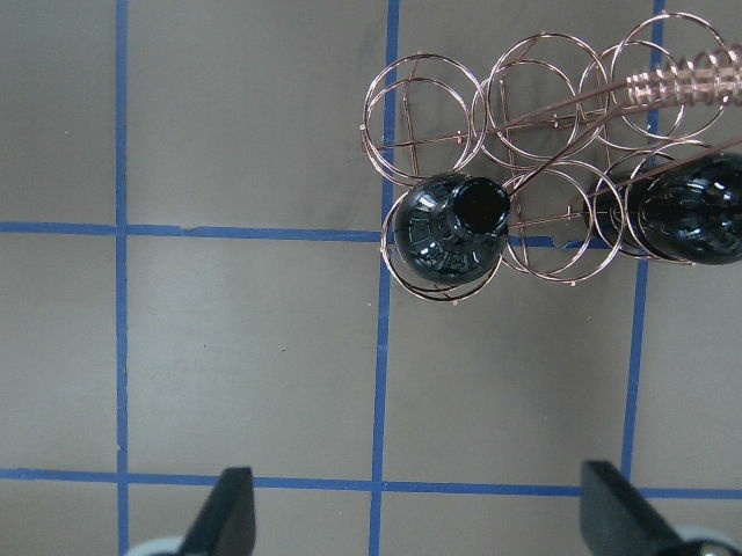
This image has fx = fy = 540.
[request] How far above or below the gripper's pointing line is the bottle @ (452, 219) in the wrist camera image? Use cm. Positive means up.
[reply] +7.7
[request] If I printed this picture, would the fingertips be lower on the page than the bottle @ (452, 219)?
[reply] yes
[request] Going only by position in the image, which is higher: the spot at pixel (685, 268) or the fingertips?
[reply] the spot at pixel (685, 268)
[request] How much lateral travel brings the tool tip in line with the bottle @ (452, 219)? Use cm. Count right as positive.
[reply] +2.3
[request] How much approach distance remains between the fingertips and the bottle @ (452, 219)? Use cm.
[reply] 8.7
